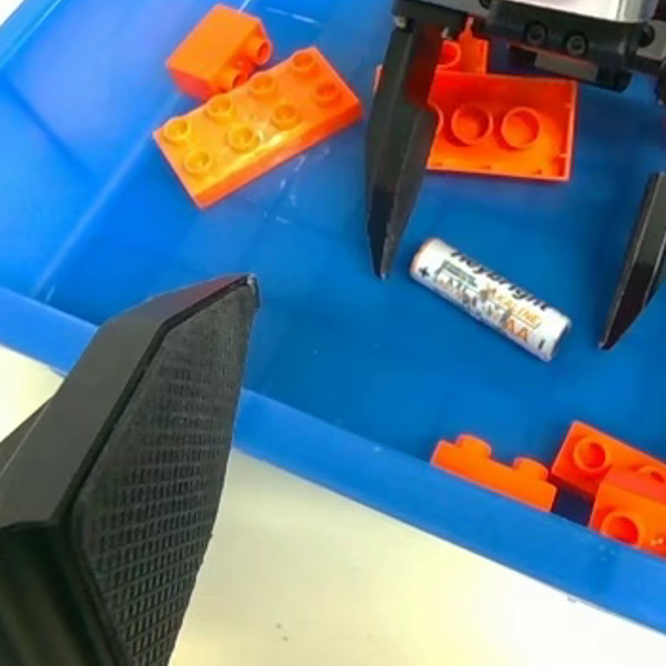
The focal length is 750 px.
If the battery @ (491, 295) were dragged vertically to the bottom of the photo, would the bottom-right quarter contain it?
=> Yes.
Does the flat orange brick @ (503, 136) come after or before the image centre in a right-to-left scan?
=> Before.
